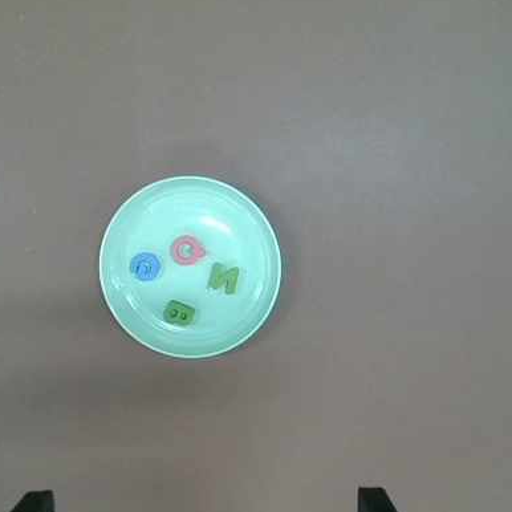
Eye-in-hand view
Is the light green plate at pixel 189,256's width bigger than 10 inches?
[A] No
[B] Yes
A
